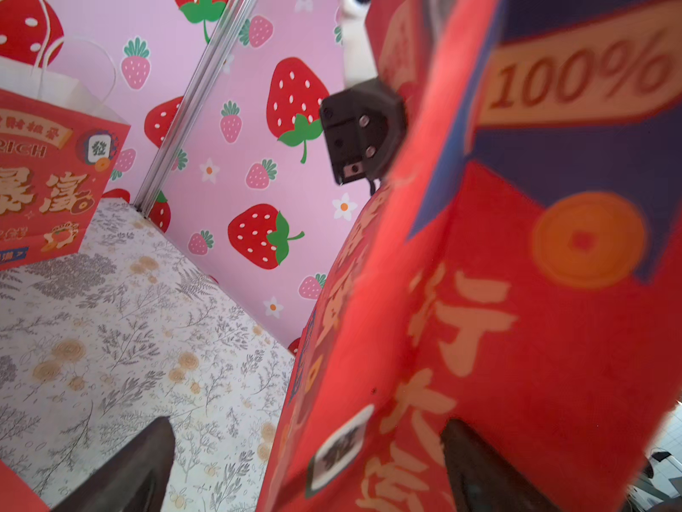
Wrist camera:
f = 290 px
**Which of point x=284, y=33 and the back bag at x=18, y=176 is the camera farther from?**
Point x=284, y=33, it's more distant.

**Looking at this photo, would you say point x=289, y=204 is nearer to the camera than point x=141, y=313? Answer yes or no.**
No

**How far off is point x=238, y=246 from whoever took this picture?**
Its depth is about 78.4 cm.

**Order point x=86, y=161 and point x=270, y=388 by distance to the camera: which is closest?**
Should be point x=86, y=161.

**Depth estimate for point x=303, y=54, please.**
Looks like 66.1 cm.

